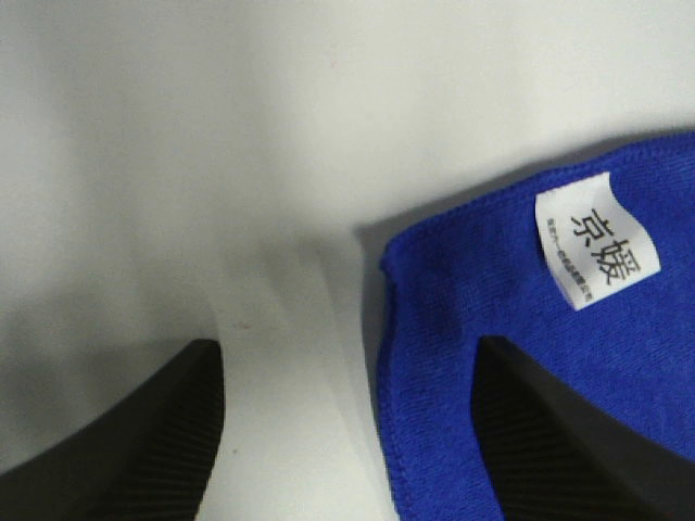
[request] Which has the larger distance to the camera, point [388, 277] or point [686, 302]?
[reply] point [686, 302]
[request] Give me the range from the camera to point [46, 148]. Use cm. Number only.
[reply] 10.9
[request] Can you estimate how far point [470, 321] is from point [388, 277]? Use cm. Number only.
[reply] 2.9
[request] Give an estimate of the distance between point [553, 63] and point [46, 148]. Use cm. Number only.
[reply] 12.8
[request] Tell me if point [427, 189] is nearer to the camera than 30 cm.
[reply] Yes
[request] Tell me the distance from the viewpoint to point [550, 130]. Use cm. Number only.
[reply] 15.2
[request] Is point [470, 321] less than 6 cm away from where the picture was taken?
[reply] No
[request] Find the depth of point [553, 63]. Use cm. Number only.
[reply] 14.9
